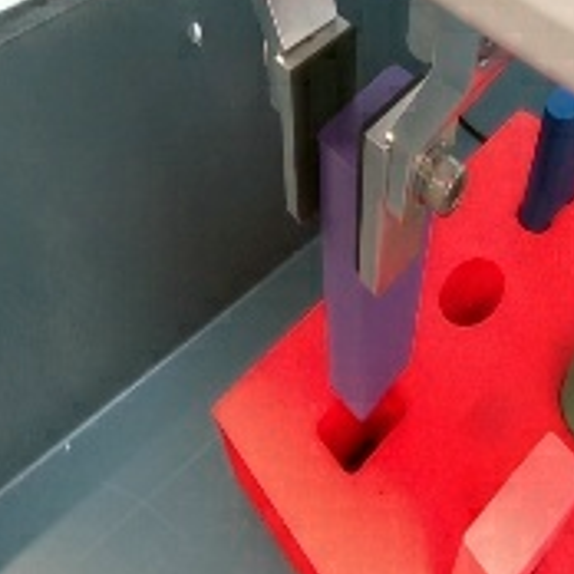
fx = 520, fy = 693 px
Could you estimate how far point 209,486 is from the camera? around 26.3 centimeters
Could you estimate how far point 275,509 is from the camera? around 20.6 centimeters
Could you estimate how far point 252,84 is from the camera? around 28.8 centimeters
